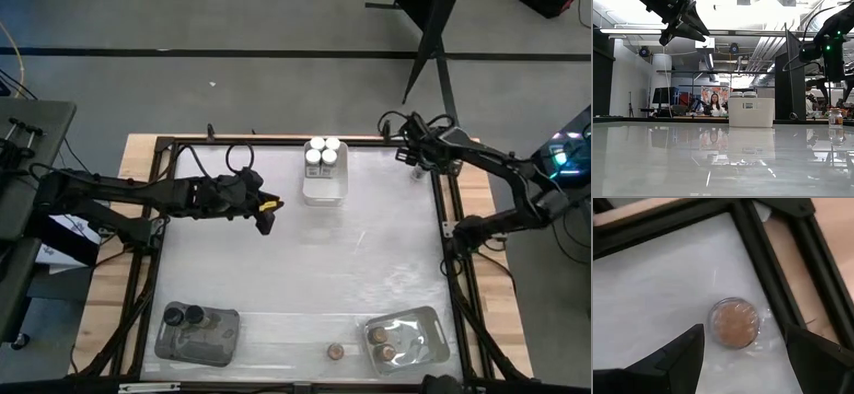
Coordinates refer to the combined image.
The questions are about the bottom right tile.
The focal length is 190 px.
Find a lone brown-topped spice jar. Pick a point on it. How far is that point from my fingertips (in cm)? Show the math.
Where the fingertips would meet: at (746, 331), depth ≈ 10.9 cm
Lone brown-topped spice jar: at (734, 323), depth ≈ 14.8 cm
Ahead = object depth - fingertip depth = 14.8 - 10.9 = 3.9 cm
Right of the fingertips ≈ -0.6 cm
Down from the fingertips ≈ 0.0 cm
Distance = √(ahead² + right² + down²) = √(3.9² + (-0.6)² + 0.0²) = 3.9 cm
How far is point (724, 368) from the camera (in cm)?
19.7
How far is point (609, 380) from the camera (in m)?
0.035
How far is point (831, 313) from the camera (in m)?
0.206
